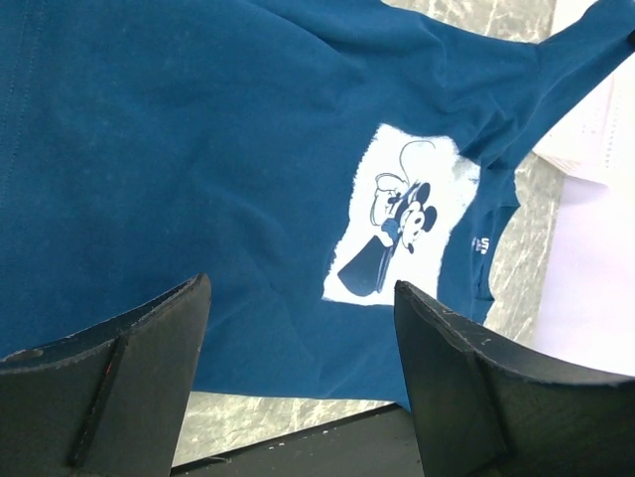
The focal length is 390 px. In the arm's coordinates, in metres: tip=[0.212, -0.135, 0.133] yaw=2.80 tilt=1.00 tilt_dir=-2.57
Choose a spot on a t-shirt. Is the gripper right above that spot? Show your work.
T-shirt: pixel (312, 153)
Spot straight below the gripper: (173, 247)
Error right in the picture ≈ 0.110 m
Error up in the picture ≈ 0.061 m
Picture right, in the arm's axes = (cos(yaw), sin(yaw)) = (cos(2.80), sin(2.80)) = (-0.942, 0.335)
Picture up, in the arm's axes = (-sin(yaw), cos(yaw)) = (-0.335, -0.942)
Move = error right · picture right + error up · picture up = 0.110 · (-0.942, 0.335) + 0.061 · (-0.335, -0.942) = (-0.124, -0.021) m
New position = tip + move = (0.212, -0.135) + (-0.124, -0.021) = (0.088, -0.156) m
Length of the move = √((-0.124)² + (-0.021)²) = 0.126 m
Lined up (within 0.02 m)? 0.126 ≥ 0.02, so no
